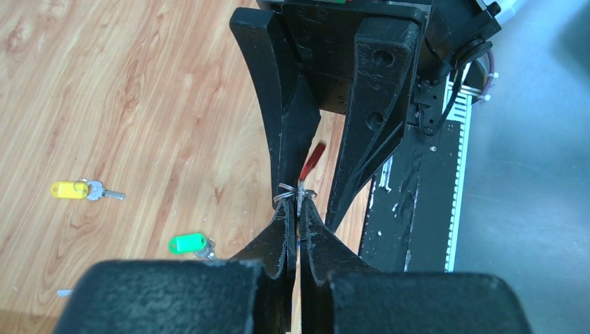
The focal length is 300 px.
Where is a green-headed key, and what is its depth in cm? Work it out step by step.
Pixel: (188, 243)
Opposite edges: (170, 240), (213, 247)
Span in the image = √((213 − 170)² + (247 − 240)²) = 44 px
Physical span ≈ 5.7 cm
Distance from the camera = focal length × physical span / span in the image = 300 × 5.7 / 44 = 38.9 cm
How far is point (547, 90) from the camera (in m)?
0.481
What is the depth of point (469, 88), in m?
0.471
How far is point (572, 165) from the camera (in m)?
0.455
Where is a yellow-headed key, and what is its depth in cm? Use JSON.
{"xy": [72, 189], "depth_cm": 39.2}
